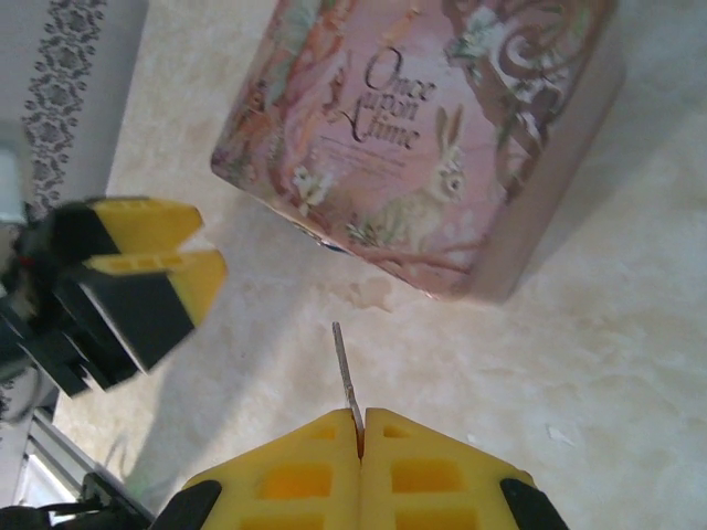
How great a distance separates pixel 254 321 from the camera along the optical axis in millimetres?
420

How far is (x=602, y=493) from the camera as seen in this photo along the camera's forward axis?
0.236m

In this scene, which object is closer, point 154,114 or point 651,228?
point 651,228

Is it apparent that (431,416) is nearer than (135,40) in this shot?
Yes

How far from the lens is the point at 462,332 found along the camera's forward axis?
29.8cm

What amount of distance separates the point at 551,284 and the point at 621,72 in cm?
13.2

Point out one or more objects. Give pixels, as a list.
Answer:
- key (346,374)

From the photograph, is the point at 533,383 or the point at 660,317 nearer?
the point at 660,317

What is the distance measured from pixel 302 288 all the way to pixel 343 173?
0.483 feet

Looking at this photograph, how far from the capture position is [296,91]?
308 millimetres

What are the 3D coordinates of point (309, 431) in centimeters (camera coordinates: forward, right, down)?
(8.0, -0.8, 3.0)

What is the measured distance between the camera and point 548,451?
10.05 inches

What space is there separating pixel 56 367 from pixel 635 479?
0.301 meters

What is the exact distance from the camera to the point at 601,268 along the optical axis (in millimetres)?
254

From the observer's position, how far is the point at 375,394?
330 mm

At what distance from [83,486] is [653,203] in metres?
0.662

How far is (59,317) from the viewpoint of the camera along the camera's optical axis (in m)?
0.210

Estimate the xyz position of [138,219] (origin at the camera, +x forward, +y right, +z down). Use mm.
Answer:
(275, -137, -32)
